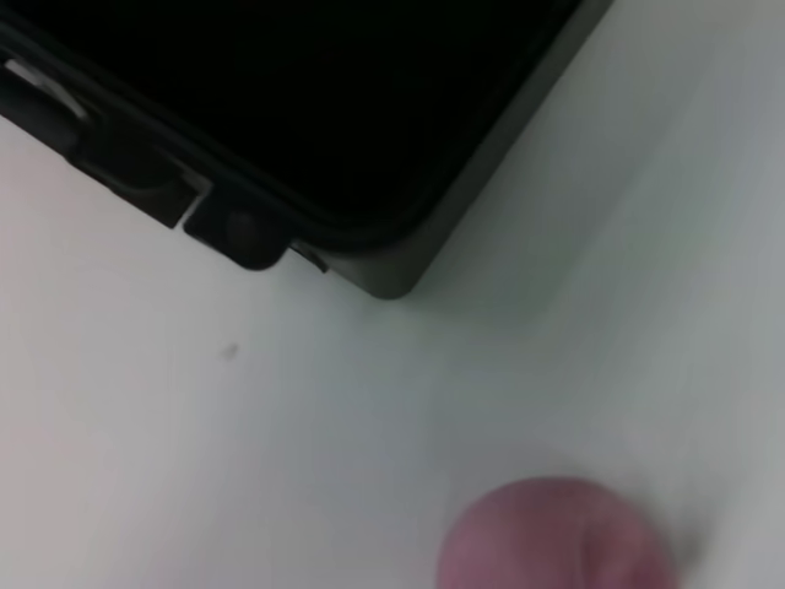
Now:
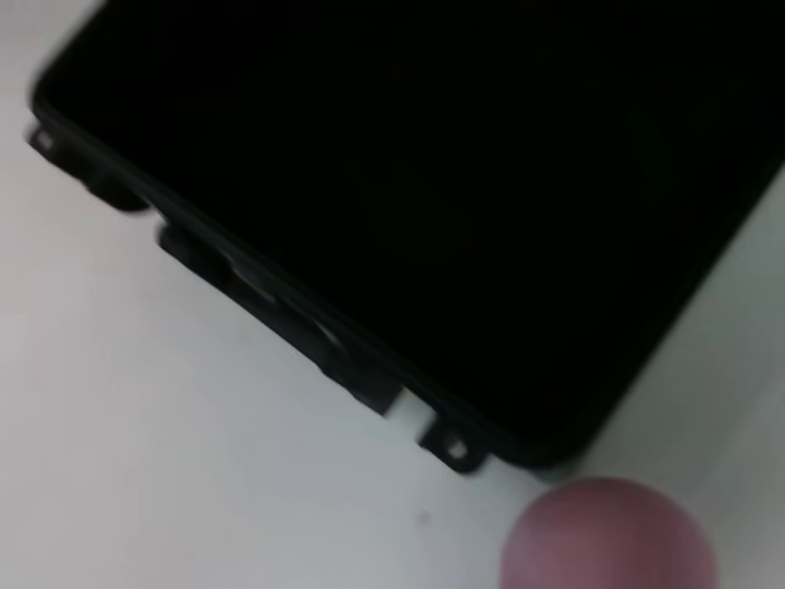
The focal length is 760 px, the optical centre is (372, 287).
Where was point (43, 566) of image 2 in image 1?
out of view
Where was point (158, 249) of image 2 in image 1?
out of view
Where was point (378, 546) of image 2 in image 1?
[176, 390]
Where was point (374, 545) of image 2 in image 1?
[171, 389]
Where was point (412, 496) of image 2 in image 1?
[217, 326]
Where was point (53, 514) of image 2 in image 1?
out of view
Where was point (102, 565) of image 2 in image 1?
out of view
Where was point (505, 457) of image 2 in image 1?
[314, 241]
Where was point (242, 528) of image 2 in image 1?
out of view
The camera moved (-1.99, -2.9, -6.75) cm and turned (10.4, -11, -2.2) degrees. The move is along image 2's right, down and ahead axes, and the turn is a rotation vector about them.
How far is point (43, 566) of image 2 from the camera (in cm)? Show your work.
Match in image 1: out of view, so can't triangulate
Depth by eye ≈ 35.8 cm
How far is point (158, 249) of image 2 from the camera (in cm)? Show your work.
Match in image 1: out of view, so can't triangulate
Depth by eye ≈ 39.5 cm
